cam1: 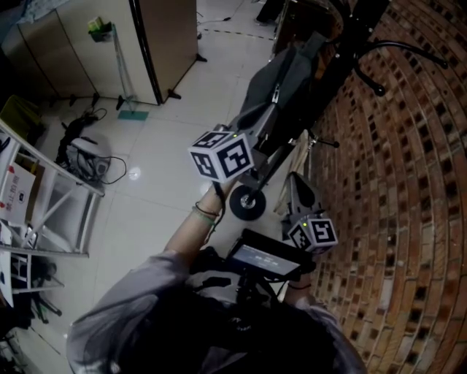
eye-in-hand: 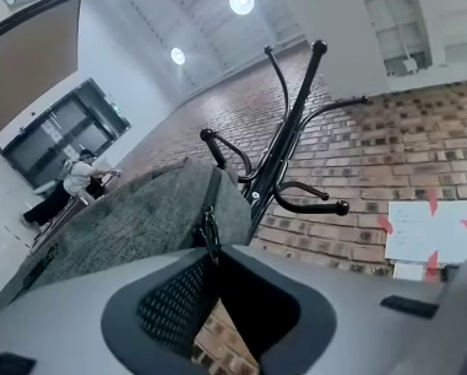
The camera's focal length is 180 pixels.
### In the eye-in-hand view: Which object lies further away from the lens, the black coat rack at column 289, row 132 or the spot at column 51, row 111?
spot at column 51, row 111

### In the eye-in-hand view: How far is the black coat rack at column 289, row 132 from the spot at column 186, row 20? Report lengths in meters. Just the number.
5.32

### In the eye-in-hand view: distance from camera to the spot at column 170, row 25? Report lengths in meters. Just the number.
3.64

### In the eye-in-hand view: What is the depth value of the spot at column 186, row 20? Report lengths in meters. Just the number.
3.44

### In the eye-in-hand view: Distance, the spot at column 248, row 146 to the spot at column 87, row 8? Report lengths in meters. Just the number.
5.88

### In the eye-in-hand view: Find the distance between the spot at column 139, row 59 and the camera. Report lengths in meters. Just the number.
3.96

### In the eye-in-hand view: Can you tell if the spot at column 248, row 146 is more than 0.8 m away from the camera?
yes

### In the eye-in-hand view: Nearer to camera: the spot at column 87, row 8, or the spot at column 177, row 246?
spot at column 177, row 246

